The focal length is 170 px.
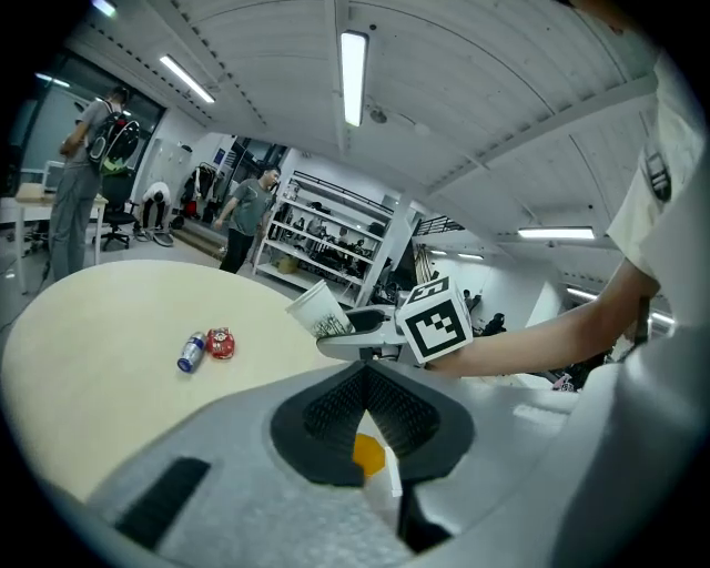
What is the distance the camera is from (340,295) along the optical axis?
9.721ft

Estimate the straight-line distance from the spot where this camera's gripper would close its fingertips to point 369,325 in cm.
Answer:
17.2

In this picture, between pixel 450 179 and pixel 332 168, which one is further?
pixel 332 168

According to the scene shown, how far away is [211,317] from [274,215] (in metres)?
2.589

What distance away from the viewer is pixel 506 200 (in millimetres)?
1965

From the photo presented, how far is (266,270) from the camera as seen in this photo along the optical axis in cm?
266.4

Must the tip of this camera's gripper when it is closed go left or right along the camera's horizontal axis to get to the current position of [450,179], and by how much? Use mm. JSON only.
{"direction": "right", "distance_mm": 1371}

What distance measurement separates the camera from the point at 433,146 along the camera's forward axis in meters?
1.811

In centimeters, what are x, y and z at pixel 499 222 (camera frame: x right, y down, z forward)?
(269.5, -120.0, 264.0)

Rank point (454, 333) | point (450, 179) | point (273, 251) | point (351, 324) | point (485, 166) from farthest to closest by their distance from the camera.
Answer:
point (273, 251)
point (450, 179)
point (485, 166)
point (351, 324)
point (454, 333)

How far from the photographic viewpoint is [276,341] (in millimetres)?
473

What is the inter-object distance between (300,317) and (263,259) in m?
3.403

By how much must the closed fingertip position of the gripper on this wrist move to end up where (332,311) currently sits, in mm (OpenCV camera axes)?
(-52, -12, 131)

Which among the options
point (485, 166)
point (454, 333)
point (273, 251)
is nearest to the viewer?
point (454, 333)

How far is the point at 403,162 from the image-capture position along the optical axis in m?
2.494

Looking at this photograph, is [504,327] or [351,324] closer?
[351,324]

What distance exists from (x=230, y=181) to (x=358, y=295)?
5.957 metres

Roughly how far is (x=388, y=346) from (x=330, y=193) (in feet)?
9.374

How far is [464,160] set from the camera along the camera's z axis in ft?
5.782

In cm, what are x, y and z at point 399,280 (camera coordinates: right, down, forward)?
(67.7, -5.9, 297.6)

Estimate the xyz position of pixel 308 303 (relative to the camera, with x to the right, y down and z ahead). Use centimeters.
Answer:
(-7.4, 2.8, 22.3)

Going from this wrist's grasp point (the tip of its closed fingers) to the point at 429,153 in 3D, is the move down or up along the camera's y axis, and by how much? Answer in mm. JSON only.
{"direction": "up", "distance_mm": 1945}

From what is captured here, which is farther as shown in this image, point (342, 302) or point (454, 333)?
point (342, 302)

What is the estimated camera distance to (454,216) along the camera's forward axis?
3044 millimetres

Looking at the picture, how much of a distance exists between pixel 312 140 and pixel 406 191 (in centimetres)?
213.3

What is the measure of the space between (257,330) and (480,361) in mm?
574

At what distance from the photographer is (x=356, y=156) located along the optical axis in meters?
2.754
